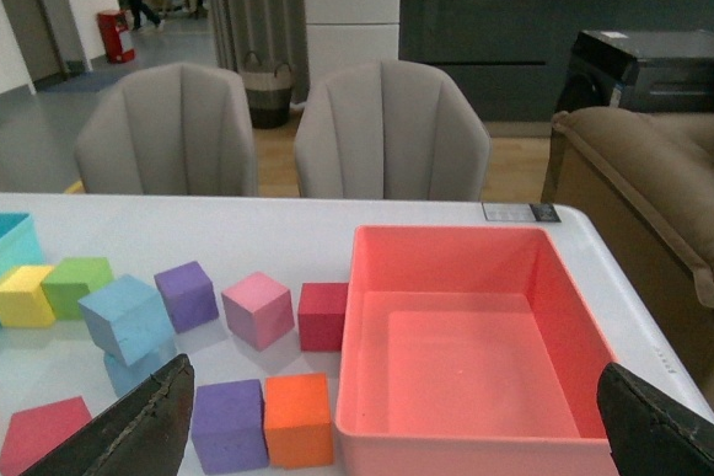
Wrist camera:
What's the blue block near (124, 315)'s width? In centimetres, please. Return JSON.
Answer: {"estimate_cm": 8.1}
